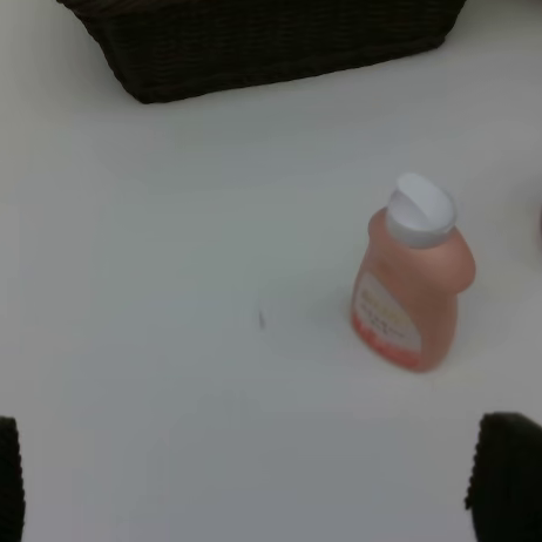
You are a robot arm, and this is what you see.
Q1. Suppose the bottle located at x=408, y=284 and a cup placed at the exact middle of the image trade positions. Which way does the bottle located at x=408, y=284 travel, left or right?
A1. left

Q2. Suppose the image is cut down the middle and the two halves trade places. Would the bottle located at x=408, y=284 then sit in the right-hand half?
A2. no

